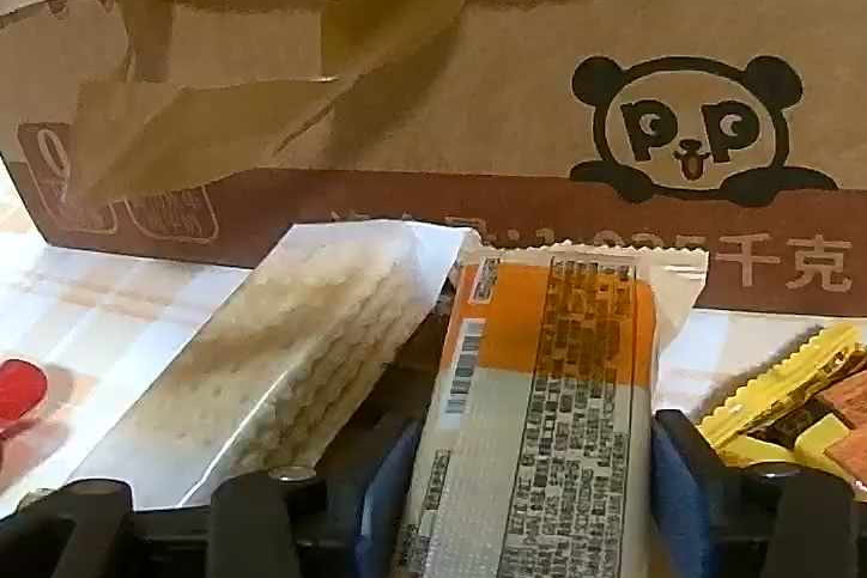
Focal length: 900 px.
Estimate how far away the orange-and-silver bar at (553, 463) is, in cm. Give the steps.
Actual span ≈ 3.2 cm
Endpoints: (419, 445), (650, 476)
Apparent span = √((650 - 419)² + (476 - 445)²) = 233 px
Depth = focal length × actual span / apparent span = 900 × 3.2 / 233 = 12.4 cm
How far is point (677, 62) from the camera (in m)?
0.171
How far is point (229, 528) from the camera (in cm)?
8.0
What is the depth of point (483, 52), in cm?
18.4
